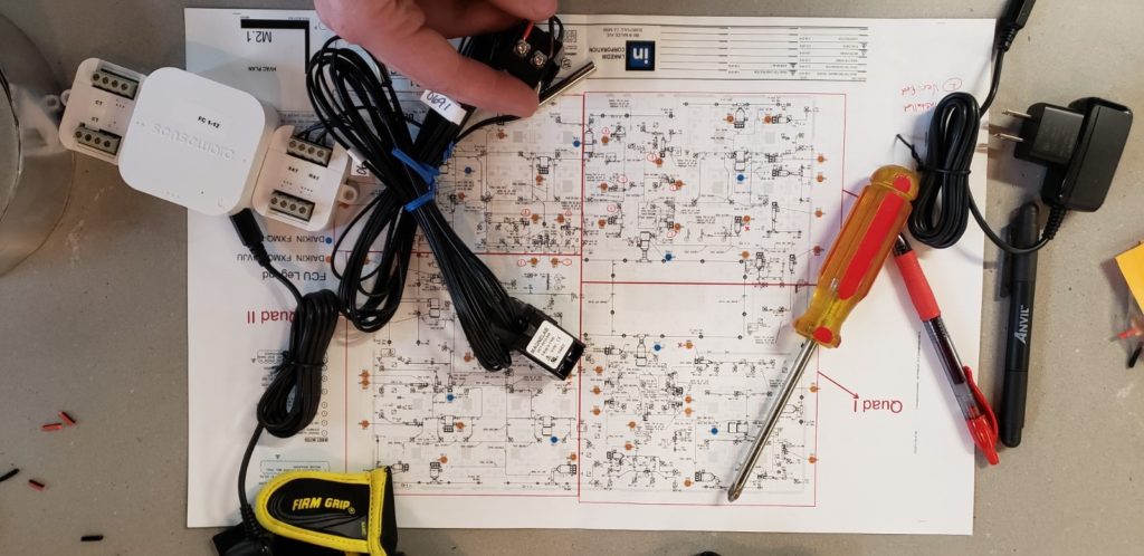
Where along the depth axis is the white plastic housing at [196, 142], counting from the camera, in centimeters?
The depth is 47.2 cm.
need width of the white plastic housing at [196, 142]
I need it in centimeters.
I'd estimate 6.9 cm.
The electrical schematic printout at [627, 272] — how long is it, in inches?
It comes to about 17.7 in.
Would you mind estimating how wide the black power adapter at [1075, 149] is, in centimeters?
5.8 cm or so.
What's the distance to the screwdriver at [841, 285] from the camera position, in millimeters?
Looks like 493 mm.
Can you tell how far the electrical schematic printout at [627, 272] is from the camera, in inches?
Estimated at 20.6 in.
